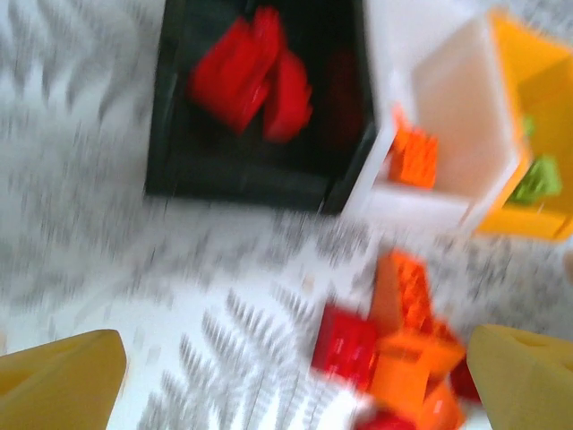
What left-right shift would put the TCP in line with the orange block at (400,299)?
1: 0.072 meters right
2: 0.072 meters left
1
gripper pushed 0.05 meters where it points... still short of the orange block at (400,299)?
1: No
2: Yes
2
